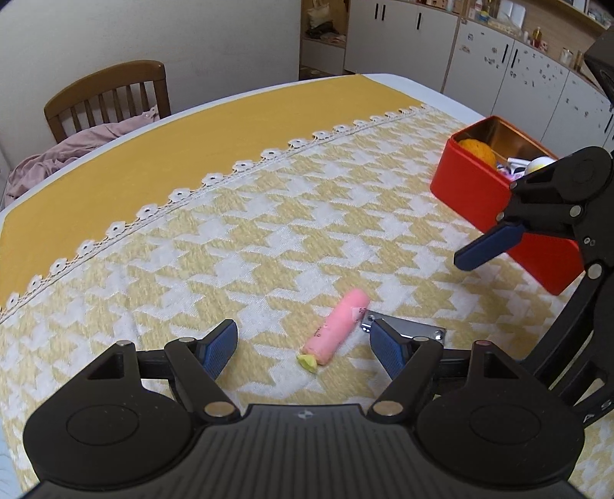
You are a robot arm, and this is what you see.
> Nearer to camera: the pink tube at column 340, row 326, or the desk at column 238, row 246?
pink tube
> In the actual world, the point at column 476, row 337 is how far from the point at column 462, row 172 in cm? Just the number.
14.7
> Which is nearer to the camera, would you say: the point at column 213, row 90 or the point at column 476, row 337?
point at column 476, row 337
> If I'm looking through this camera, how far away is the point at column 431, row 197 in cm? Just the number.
26.8
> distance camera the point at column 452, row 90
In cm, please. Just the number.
164.6
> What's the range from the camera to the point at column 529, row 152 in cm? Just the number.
29.0
